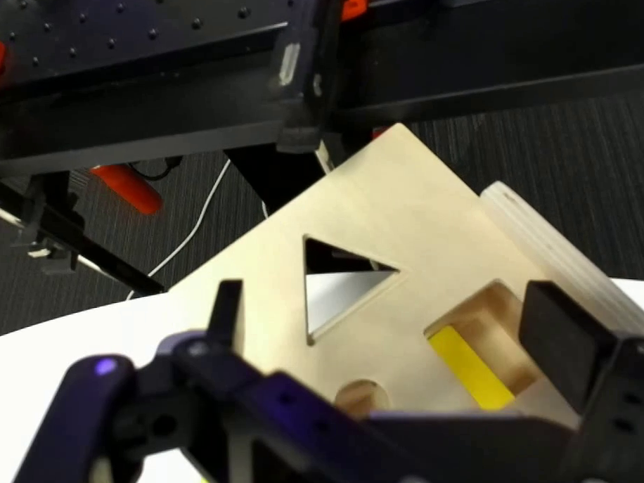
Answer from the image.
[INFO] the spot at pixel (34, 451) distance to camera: 8.2 centimeters
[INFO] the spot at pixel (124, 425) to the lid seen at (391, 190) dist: 13.4 centimeters
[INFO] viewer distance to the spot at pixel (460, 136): 123.1 centimeters
